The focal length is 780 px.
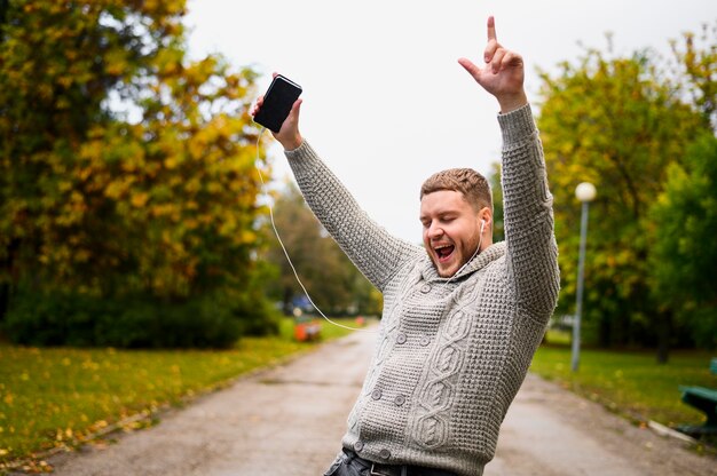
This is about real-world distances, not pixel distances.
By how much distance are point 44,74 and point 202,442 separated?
12.6m

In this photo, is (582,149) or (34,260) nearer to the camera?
(34,260)

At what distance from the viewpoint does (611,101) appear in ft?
81.2

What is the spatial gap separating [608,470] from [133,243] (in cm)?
1469

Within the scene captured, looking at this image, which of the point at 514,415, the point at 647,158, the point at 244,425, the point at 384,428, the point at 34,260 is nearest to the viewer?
the point at 384,428

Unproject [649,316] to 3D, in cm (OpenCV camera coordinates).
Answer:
(1135, 306, 3045)

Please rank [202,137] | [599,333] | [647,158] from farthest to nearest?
[599,333], [647,158], [202,137]

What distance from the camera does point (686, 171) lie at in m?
22.6

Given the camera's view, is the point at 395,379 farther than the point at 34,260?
No

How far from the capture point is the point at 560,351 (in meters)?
33.3

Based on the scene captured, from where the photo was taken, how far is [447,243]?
8.06 feet

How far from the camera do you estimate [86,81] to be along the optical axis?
1811cm

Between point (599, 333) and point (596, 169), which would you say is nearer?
point (596, 169)

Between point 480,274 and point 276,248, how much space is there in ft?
185

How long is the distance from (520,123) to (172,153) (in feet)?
49.1

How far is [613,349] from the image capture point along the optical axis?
3934 cm

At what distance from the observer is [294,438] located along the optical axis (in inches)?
345

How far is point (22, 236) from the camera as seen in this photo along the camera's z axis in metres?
18.8

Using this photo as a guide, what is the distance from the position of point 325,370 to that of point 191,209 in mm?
4787

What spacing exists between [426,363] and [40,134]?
18.1 meters

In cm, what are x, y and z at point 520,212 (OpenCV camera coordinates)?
(45, -7, 216)

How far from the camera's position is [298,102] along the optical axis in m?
2.82

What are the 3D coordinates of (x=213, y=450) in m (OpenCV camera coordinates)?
(-1.49, 2.18, 8.02)
